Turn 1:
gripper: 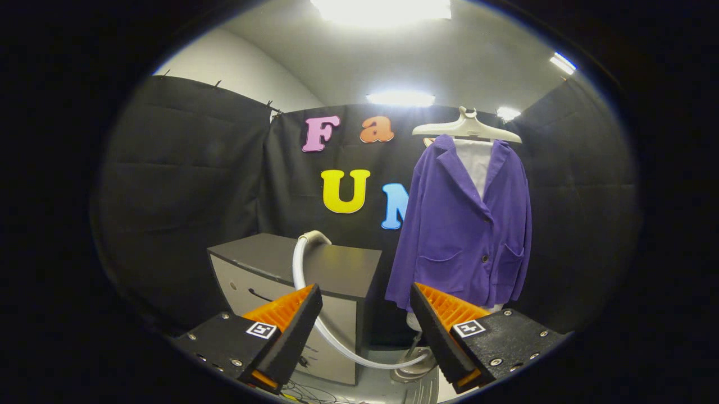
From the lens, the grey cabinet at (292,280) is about 359 millimetres away.
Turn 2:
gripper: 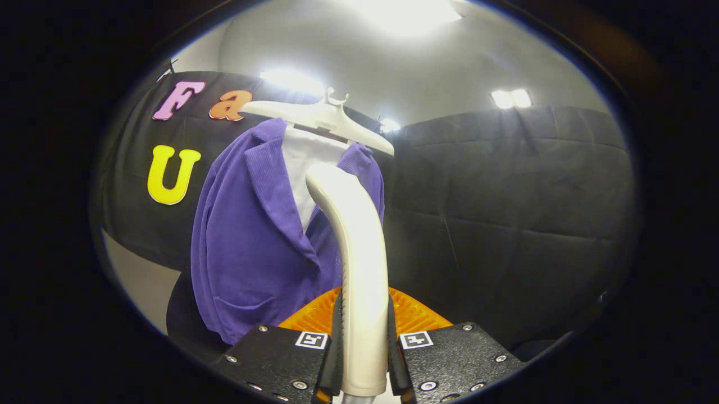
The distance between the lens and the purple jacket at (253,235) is 259 millimetres.
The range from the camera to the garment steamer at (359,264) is 112 millimetres.
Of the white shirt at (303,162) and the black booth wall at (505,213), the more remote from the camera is the black booth wall.
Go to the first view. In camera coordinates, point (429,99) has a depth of 2373 millimetres.
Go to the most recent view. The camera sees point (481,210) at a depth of 600 millimetres.
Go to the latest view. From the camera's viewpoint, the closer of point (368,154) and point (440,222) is point (368,154).
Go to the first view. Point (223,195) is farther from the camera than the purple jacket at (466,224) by 437 millimetres.
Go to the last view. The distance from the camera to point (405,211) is 915 millimetres.
